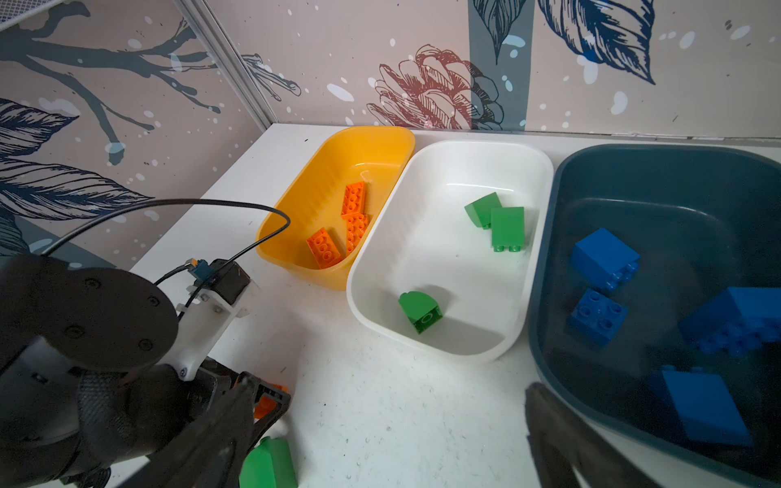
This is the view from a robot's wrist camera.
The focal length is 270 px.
Relative to the gripper's fingertips, which is closer, the blue brick at (x=603, y=258) or the yellow container at (x=367, y=155)?
The blue brick
State whether the fingertips appear to the right or left of the white container at (x=427, y=251) in the image.
Left
In the photo, do the fingertips sit to the right or to the left of the green brick at (x=508, y=216)?
Left
Starting at the white container at (x=427, y=251) in the picture, would you move down or up to reach the yellow container at (x=367, y=155)?
Up
